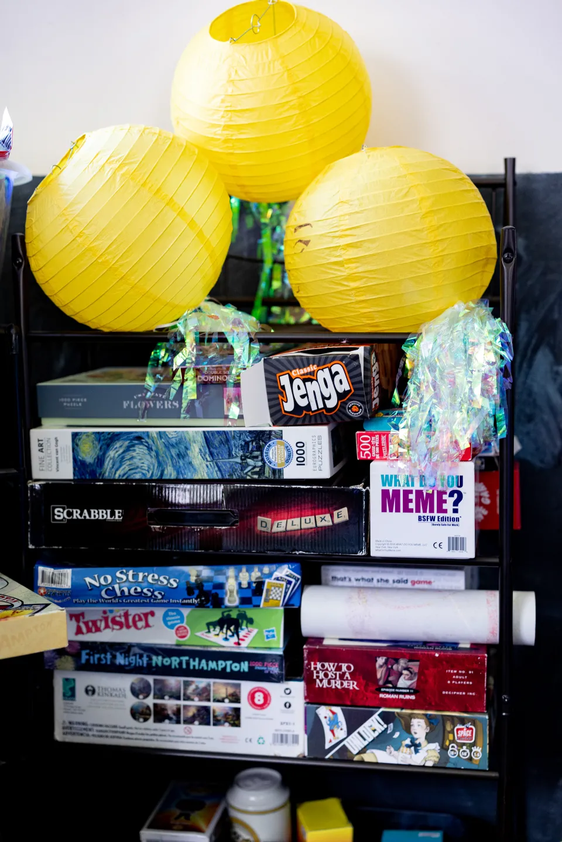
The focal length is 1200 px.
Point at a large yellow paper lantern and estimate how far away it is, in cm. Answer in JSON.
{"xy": [387, 241], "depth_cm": 132.1}
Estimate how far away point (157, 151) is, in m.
1.36
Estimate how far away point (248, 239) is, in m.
1.65
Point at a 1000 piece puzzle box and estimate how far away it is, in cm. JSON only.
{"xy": [186, 452], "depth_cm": 142.9}
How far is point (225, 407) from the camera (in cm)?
142.0
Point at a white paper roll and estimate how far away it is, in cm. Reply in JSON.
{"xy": [414, 616], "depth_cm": 141.5}
